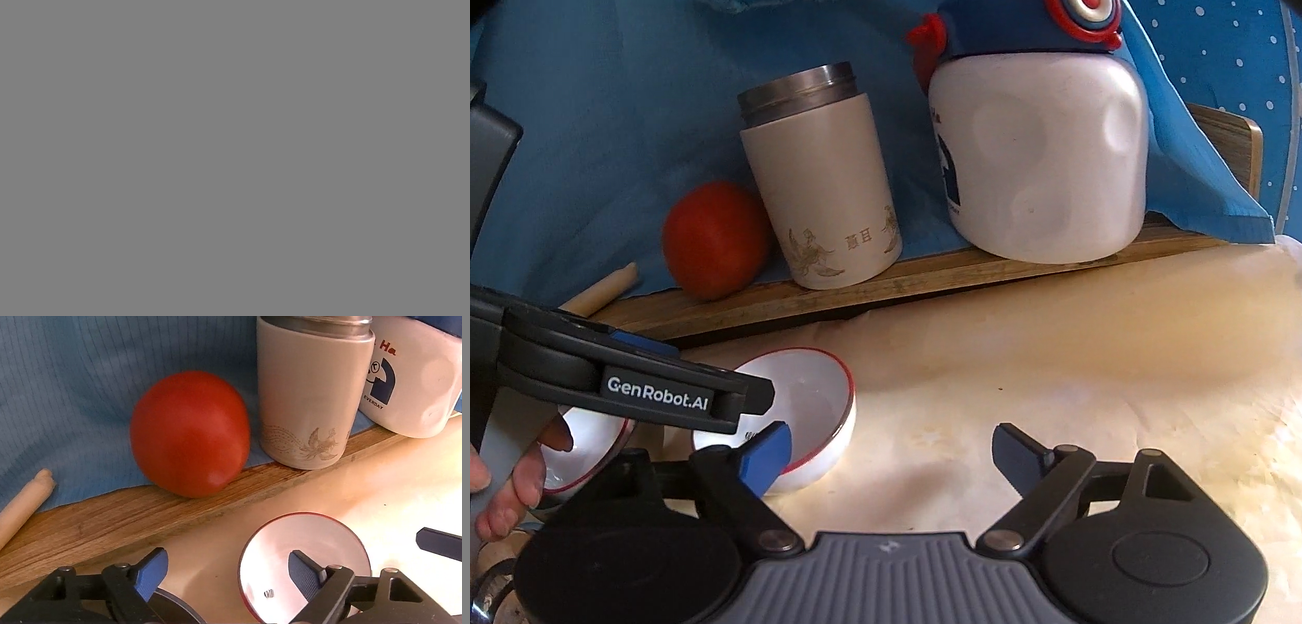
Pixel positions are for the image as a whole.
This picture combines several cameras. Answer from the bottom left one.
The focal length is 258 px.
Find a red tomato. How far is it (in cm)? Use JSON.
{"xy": [188, 436], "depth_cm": 12.3}
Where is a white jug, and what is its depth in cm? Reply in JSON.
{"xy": [422, 377], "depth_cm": 13.0}
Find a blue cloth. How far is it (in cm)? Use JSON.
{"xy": [54, 360], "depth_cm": 11.3}
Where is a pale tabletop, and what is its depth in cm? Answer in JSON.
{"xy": [412, 491], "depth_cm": 22.2}
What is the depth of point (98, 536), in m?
0.145
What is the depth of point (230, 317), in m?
0.118
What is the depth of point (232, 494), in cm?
15.9
